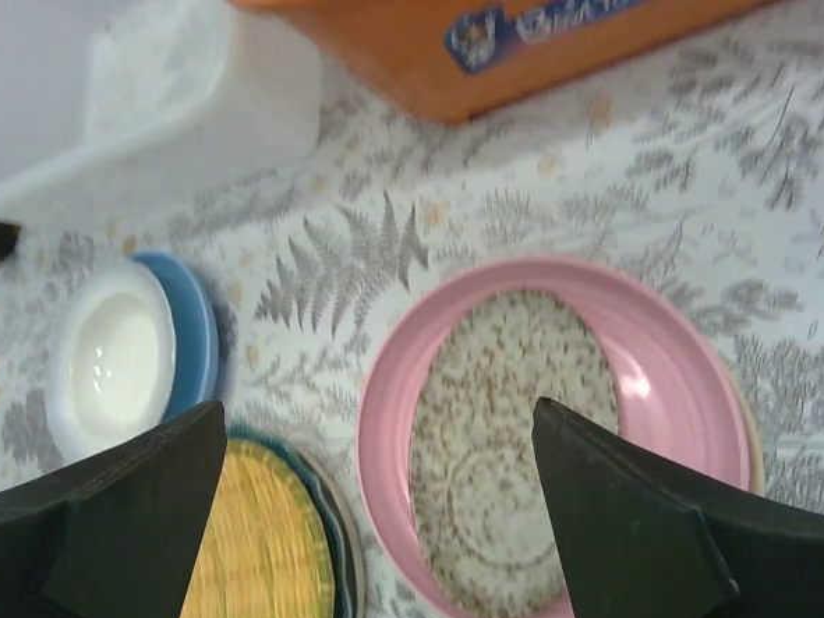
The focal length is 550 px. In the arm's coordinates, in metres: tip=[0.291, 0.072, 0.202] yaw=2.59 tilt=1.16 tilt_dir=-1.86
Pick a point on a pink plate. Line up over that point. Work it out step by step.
Pink plate: at (679, 410)
Going straight down, the gripper lands at: (555, 436)
Offset right in the picture ≈ 0.064 m
Offset up in the picture ≈ 0.008 m
Picture right, in the arm's axes = (cos(yaw), sin(yaw)) = (cos(2.59), sin(2.59)) = (-0.852, 0.524)
Picture up, in the arm's axes = (-sin(yaw), cos(yaw)) = (-0.524, -0.852)
Move = offset right × picture right + offset up × picture up = 0.064 × (-0.852, 0.524) + 0.008 × (-0.524, -0.852) = (-0.059, 0.027) m
Goal = tip + move = (0.291, 0.072) + (-0.059, 0.027) = (0.232, 0.099) m
Length of the move = √((-0.059)² + 0.027²) = 0.065 m
Lined up before moving (within 0.02 m)? 0.065 ≥ 0.02, so no
